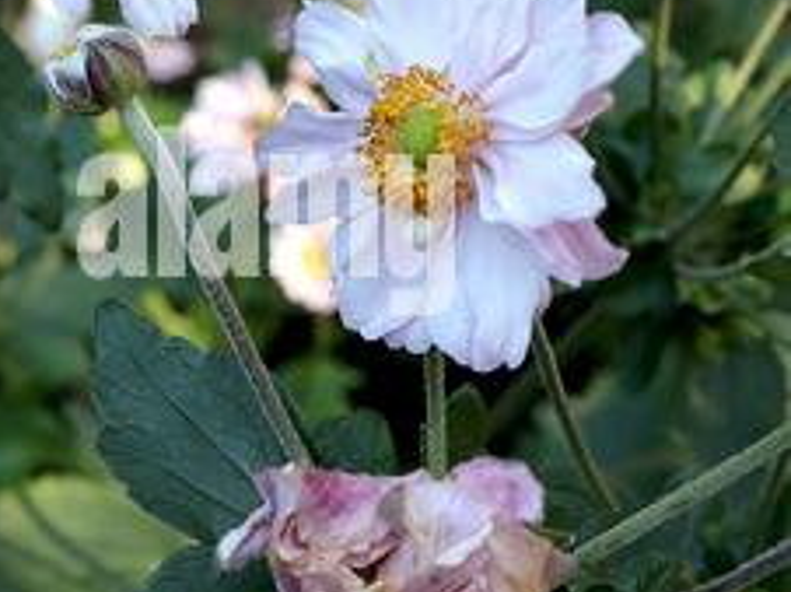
**Where along the depth axis is pixel <428, 50>, counting from the camera?**
~48.3 cm

**How much distance lies between pixel <568, 57> and the dark green leaf seen at <176, 425>, point to point?**
~8.9 cm

**What is the true 3D distance from pixel <467, 211> to the green stem seen at <215, 281>?**
~3.8 cm

**Pixel <428, 50> from pixel <467, 22>, distance?**
~0.7 cm

**Could you estimate how far the green stem seen at <215, 281> is from the camera?**
~47.6 cm

**What's the range from the camera to the dark green leaf seen at <176, 425>?**
~51.3 cm

**Tell me the distance from the camera to pixel <568, 57>.**
~46.6 cm

**Compute the depth of pixel <467, 211> in camera coordinates.**
~48.4 cm

